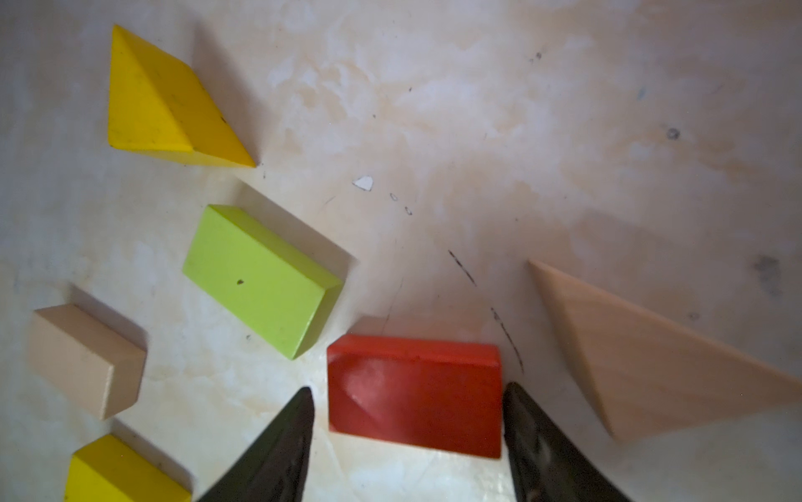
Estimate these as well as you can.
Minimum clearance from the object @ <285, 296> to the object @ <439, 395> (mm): 9
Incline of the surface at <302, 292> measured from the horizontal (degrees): 2
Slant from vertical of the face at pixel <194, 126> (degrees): 1
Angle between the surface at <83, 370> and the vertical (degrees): 89
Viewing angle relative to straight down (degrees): 15
